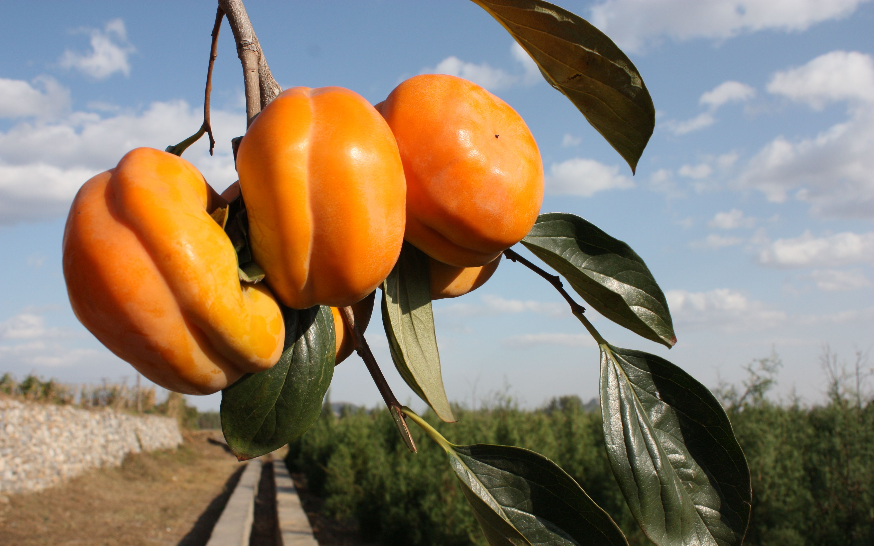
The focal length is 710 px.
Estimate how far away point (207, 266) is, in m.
0.188
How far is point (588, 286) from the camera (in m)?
0.287
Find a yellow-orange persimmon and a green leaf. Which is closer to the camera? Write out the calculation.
Yellow-orange persimmon: at (166, 277), depth ≈ 18.5 cm
Green leaf: at (525, 496), depth ≈ 25.9 cm
Comparison: 18.5 < 25.9
Closer to the camera: yellow-orange persimmon
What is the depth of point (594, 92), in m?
0.259
